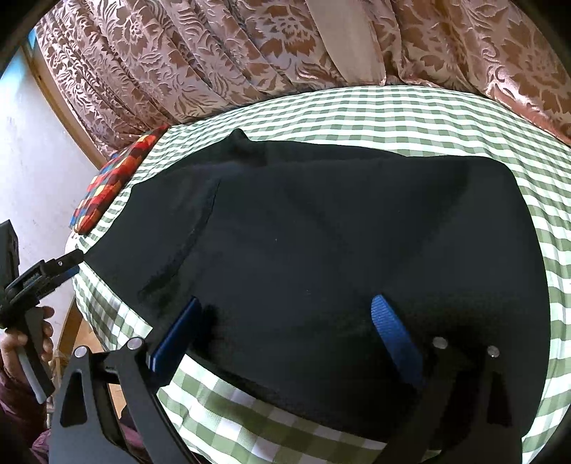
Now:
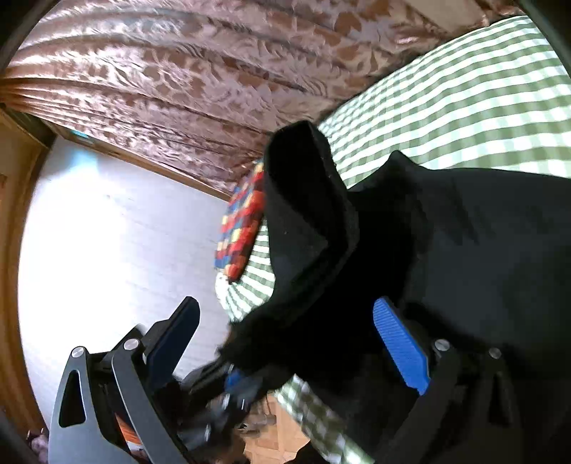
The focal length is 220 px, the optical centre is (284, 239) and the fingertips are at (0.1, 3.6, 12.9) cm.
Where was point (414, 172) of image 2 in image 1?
[244, 143]
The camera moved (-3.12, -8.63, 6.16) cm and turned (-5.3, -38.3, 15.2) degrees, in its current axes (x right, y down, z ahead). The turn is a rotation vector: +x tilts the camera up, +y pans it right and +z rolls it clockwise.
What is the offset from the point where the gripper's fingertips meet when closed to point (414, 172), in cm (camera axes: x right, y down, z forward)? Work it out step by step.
In image 1: (244, 143)
Lens distortion: significant, but it mostly cancels in the depth
Without the rotation = (244, 143) rotated by (5.3, 38.3, -15.2) degrees = (369, 104)
Disparity in y = 104 - 172 = -68 px
Pixels from centre = 104 - 239 = -135 px
Depth = (focal length · move down - pixels from centre · move ahead) / disparity = (220 · (-8.63) - (-135) · 6.16) / (-68) = (-1898.6 - (-831.6)) / (-68) = -1067 / (-68) = 15.7 cm
Right of the camera ≈ 11.0 cm
Down from the camera ≈ -5.6 cm
Offset = (right, down, depth) - fingertips = (11.0, -5.6, 15.7) - (0.1, 3.6, 12.9) = (10.9, -9.2, 2.8) cm
Is that point where the fingertips would close? no
